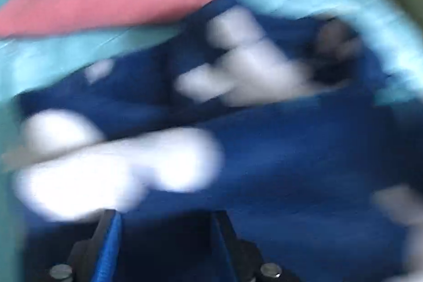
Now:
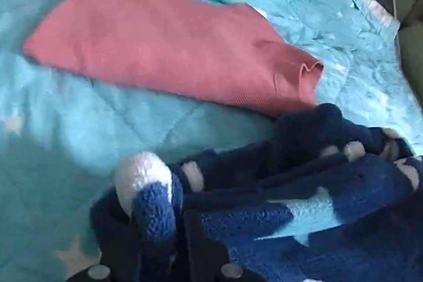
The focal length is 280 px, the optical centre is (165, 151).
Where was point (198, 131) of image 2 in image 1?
[116, 47]
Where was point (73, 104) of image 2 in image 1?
[19, 55]
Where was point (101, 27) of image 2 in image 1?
[39, 0]
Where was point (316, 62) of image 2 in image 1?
out of view
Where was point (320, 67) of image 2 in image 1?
out of view
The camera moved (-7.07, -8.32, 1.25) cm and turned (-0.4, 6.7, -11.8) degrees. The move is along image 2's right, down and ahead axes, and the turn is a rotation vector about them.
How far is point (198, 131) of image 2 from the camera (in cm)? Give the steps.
In image 1: (116, 47)
Lens distortion: too large to triangulate
Estimated depth ≈ 20.7 cm
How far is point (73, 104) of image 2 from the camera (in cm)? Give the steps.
In image 1: (19, 55)
Lens distortion: too large to triangulate
Estimated depth ≈ 19.3 cm
